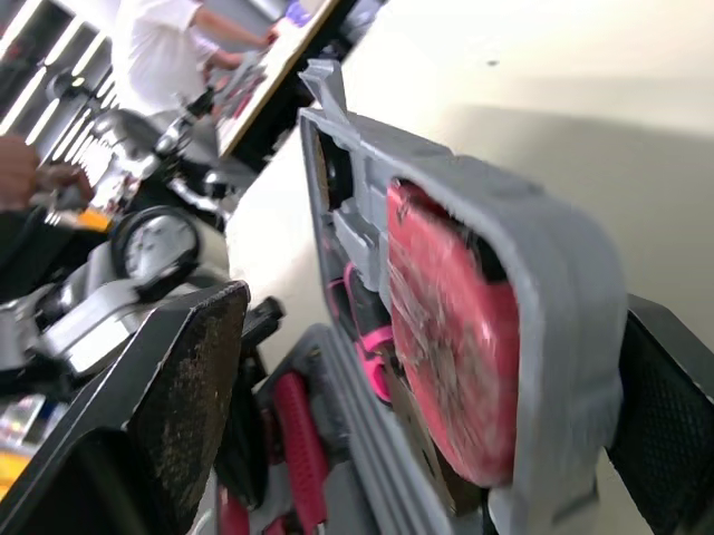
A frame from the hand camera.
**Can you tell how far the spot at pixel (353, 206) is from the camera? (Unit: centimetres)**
16.1 centimetres or so.

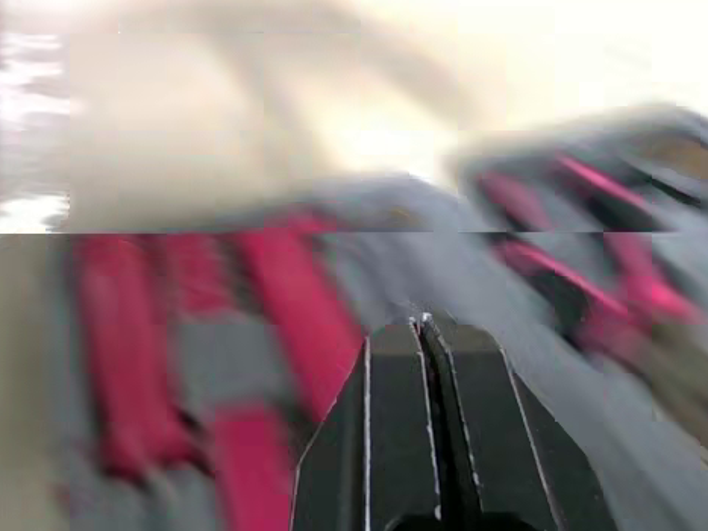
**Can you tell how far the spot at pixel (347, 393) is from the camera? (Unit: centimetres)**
7.2 centimetres or so.

